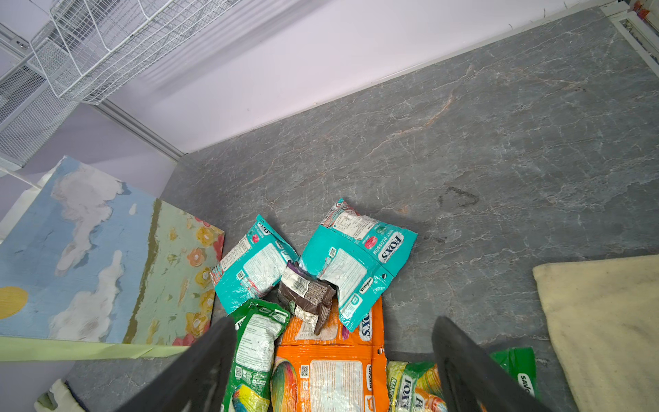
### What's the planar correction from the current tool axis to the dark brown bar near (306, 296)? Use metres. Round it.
The sideways and vertical offset from the gripper's axis to the dark brown bar near (306, 296) is 0.03 metres to the left and 0.16 metres down.

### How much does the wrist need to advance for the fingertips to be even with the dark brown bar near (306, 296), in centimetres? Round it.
About 16 centimetres along the axis.

